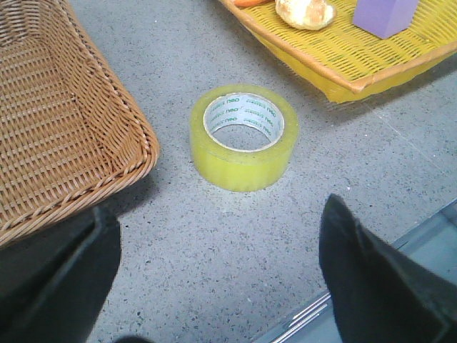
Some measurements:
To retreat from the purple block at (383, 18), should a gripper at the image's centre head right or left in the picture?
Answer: left
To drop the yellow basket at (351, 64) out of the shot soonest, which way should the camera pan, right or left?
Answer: left
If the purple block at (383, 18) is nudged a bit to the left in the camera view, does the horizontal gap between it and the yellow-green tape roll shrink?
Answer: yes
